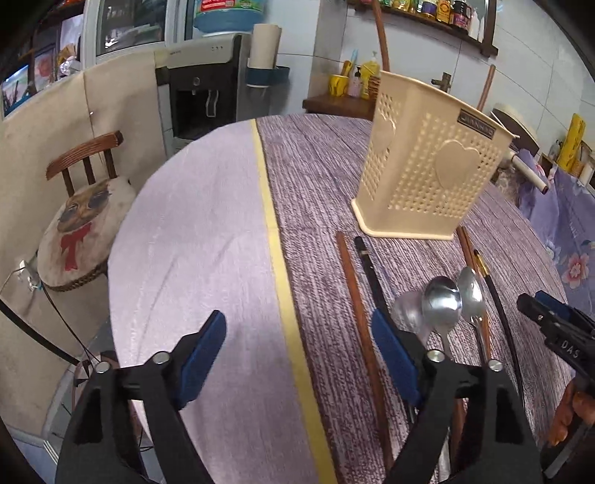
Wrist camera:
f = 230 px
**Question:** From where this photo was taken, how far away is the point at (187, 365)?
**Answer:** Depth: 6.7 cm.

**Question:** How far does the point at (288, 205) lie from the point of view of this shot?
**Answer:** Estimated at 24.0 cm.

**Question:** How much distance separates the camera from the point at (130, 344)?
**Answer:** The camera is 12.1 cm from the point at (130, 344).

